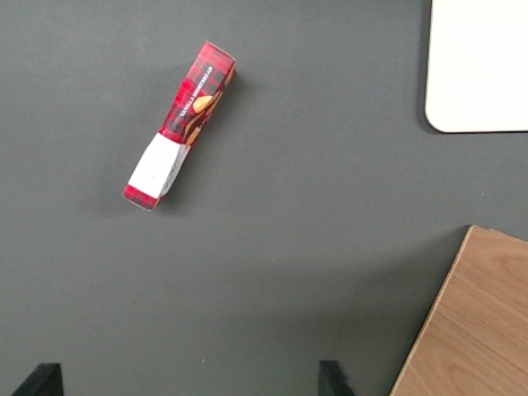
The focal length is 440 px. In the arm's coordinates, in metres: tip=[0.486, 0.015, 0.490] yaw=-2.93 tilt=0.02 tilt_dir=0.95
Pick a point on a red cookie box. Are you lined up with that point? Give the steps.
Red cookie box: pixel (179, 124)
Going straight down, the gripper lands at: (214, 200)
Gap right in the picture ≈ -0.037 m
Gap up in the picture ≈ 0.104 m
Picture right, in the arm's axes = (cos(yaw), sin(yaw)) = (cos(-2.93), sin(-2.93)) = (-0.978, -0.210)
Picture up, in the arm's axes = (-sin(yaw), cos(yaw)) = (0.210, -0.978)
Move = gap right · picture right + gap up · picture up = -0.037 · (-0.978, -0.210) + 0.104 · (0.210, -0.978) = (0.058, -0.094) m
New position = tip + move = (0.486, 0.015) + (0.058, -0.094) = (0.544, -0.079) m
Length of the move = √(0.058² + (-0.094)²) = 0.110 m
Lined up (within 0.02 m)? 0.110 ≥ 0.02, so no
